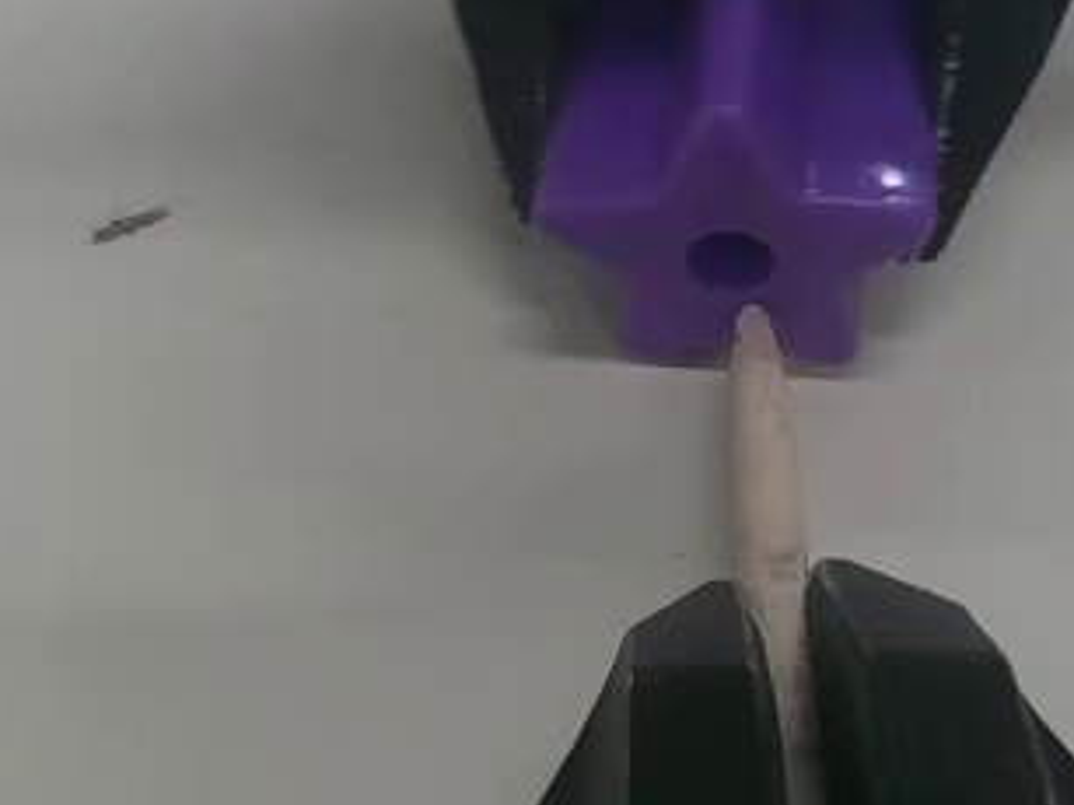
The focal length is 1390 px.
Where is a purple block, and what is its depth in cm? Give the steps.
Location: (739, 145)
Opposite edges: (556, 115), (930, 123)
Size in the image = sqrt((930 - 556)**2 + (123 - 115)**2) = 374 px
Actual size ~ 3.0 cm
Distance = focal length * actual size / size in the image = 1390 * 3.0 / 374 = 11.1 cm
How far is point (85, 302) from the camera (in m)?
0.131
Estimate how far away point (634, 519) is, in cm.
11.8
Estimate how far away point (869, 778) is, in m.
0.069
